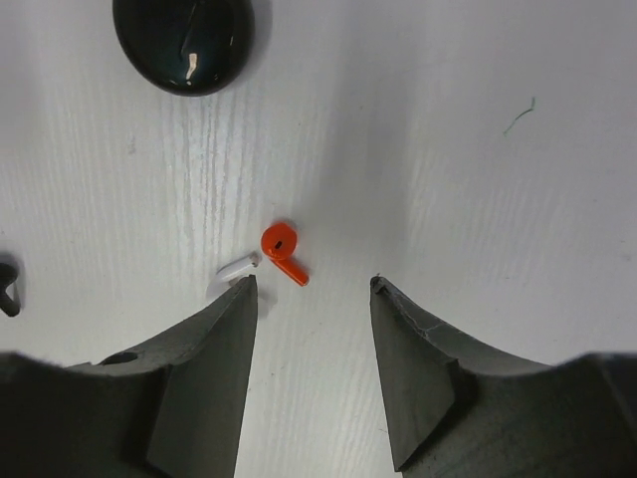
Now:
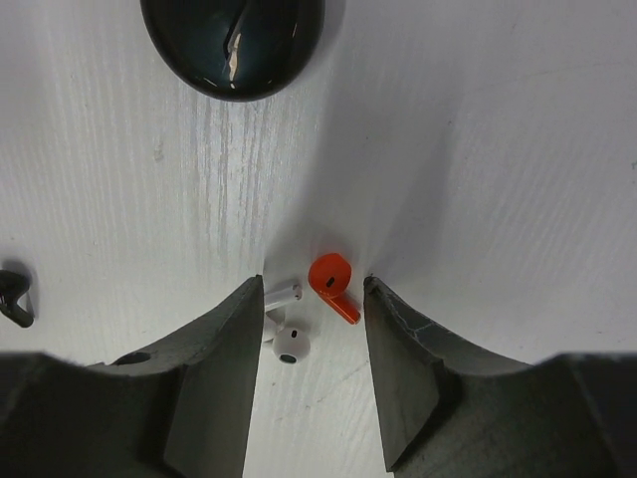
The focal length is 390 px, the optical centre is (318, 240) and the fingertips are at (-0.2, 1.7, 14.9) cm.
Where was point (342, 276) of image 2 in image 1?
[289, 240]
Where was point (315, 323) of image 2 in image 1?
[272, 290]
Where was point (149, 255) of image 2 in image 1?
[125, 238]
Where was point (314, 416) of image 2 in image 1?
[279, 384]
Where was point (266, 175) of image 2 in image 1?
[221, 160]
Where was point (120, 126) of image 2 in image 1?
[99, 126]
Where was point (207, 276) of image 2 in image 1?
[176, 253]
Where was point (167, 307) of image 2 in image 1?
[142, 286]
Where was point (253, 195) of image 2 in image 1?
[211, 178]
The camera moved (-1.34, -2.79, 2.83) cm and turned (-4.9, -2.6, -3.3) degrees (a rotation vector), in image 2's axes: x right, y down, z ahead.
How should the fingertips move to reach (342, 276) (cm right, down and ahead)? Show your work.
Match in image 1: (289, 240)
Lens distortion: small
Corrected for the turn = (289, 240) rotated by (4.9, 2.6, 3.3) degrees = (308, 205)
Parallax in y = 205 - 276 = -71 px
Pixels from centre = 205 - 240 = -35 px
Depth = (focal length * move down - pixels from centre * move ahead) / parallax = (390 * (-2.79) - (-35) * 2.83) / (-71) = (-1088.1 - (-99.05)) / (-71) = -989.05 / (-71) = 13.9 cm
Right of the camera = (x - centre x) * depth / focal length = (342 - 318) * 13.9 / 390 = 0.9 cm
Down from the camera = (y - centre y) * depth / focal length = (276 - 240) * 13.9 / 390 = 1.3 cm
Offset = (right, down, depth) - fingertips = (0.9, 1.3, 13.9) - (-0.2, 1.7, 14.9) = (1.1, -0.4, -1.0) cm
Would closing now pinch that exact spot? yes
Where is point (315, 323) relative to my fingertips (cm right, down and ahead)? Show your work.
Match in image 1: (272, 290)
Lens distortion: small
Corrected for the turn = (272, 290) rotated by (4.9, 2.6, 3.3) degrees = (288, 254)
Parallax in y = 254 - 323 = -69 px
Pixels from centre = 254 - 240 = 14 px
Depth = (focal length * move down - pixels from centre * move ahead) / parallax = (390 * (-2.79) - 14 * 2.83) / (-69) = (-1088.1 - 39.62) / (-69) = -1127.72 / (-69) = 16.3 cm
Right of the camera = (x - centre x) * depth / focal length = (315 - 318) * 16.3 / 390 = -0.1 cm
Down from the camera = (y - centre y) * depth / focal length = (323 - 240) * 16.3 / 390 = 3.5 cm
Offset = (right, down, depth) - fingertips = (-0.1, 3.5, 16.3) - (-0.2, 1.7, 14.9) = (0.1, 1.8, 1.4) cm
Would closing now pinch that exact spot? no
